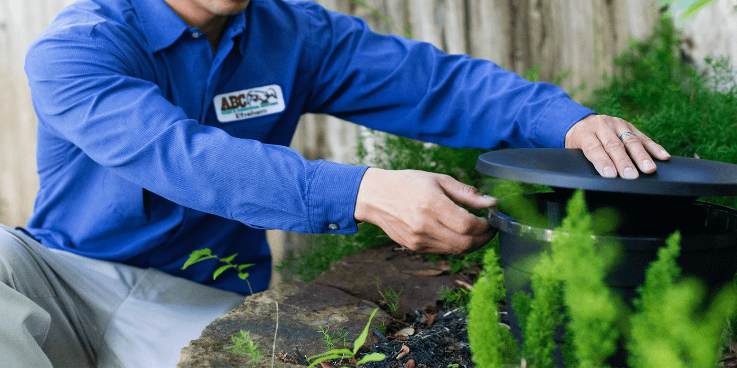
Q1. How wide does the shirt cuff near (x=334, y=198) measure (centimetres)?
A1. 6.3 centimeters

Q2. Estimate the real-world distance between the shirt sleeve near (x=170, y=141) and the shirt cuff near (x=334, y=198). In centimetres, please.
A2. 23.3 centimeters

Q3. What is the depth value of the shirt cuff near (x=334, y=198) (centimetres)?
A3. 79.8 centimeters

